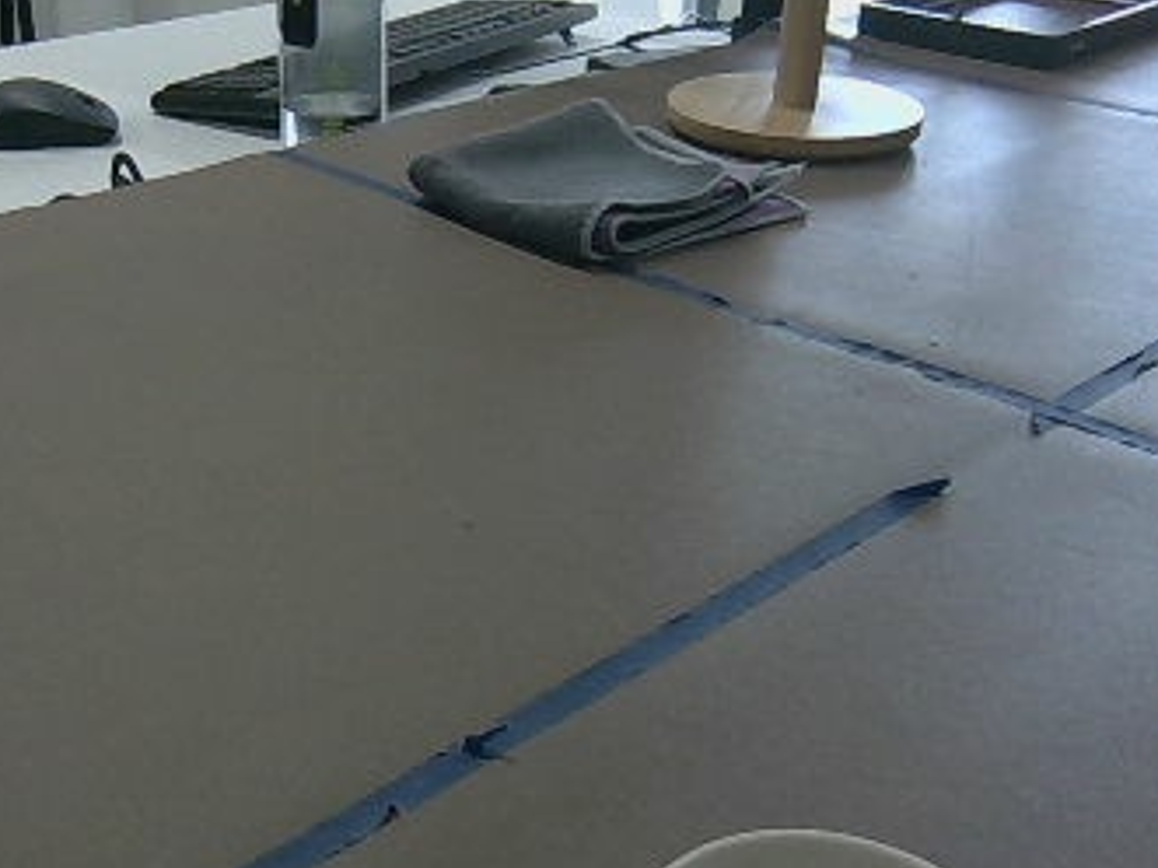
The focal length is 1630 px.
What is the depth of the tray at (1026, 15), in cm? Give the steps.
Actual size ≈ 17.1 cm
Edge pixels: (885, 0), (1156, 31)
Size in pixels = √((1156 − 885)² + (31 − 0)²) = 273 px
Distance = focal length × actual size ÷ size in pixels = 1630 × 17.1 ÷ 273 = 102.1 cm
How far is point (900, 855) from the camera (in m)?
0.31
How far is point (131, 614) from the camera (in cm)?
40.9
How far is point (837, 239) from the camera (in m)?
0.67
